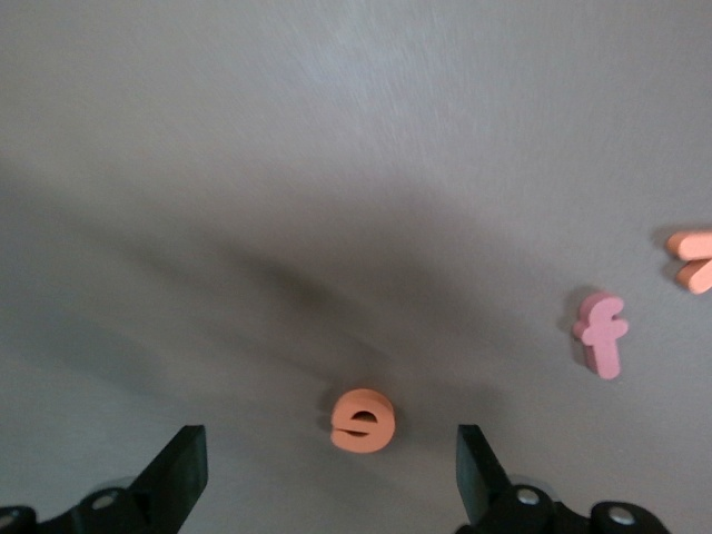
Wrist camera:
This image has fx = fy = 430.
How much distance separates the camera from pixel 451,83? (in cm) 14.6
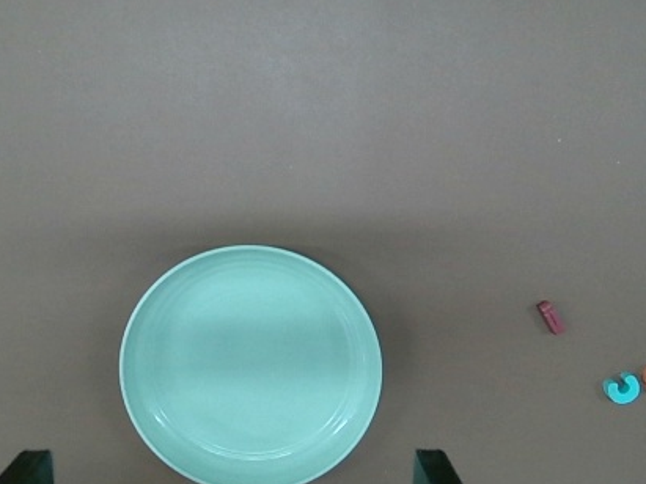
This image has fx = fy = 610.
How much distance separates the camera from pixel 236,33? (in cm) 43.8
